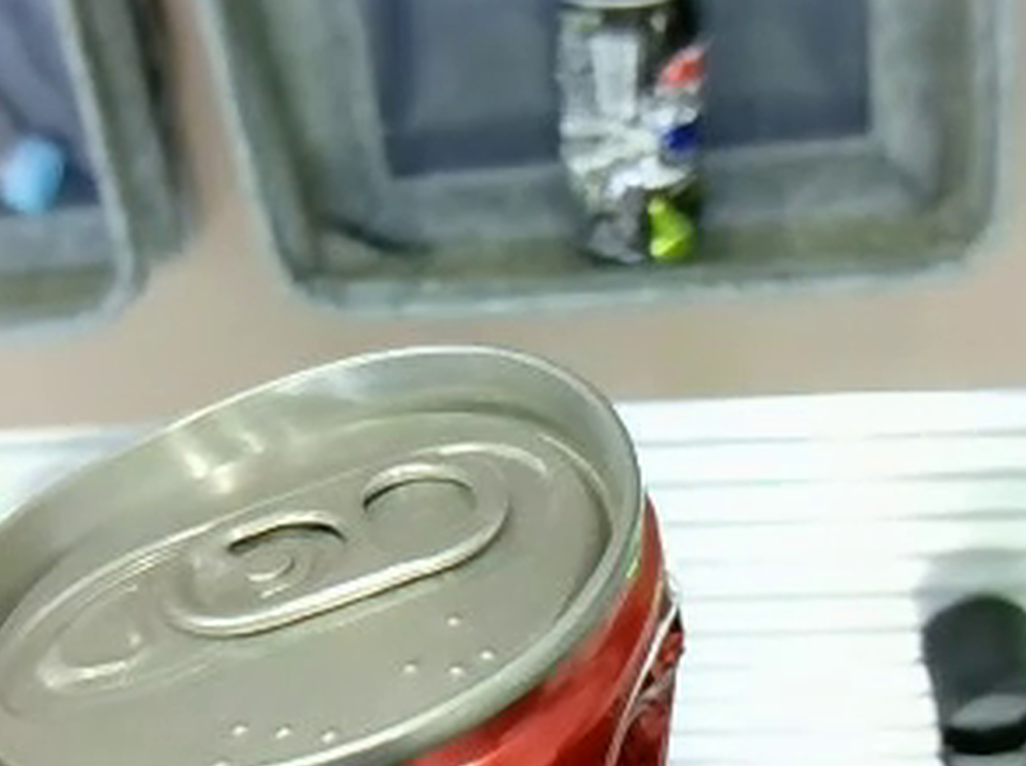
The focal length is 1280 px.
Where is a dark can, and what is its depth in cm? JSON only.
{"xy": [632, 43], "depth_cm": 45.1}
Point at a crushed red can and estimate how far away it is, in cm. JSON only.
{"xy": [299, 704], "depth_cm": 9.2}
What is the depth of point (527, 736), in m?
0.091
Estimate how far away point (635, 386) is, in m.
0.591
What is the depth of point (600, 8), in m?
0.447
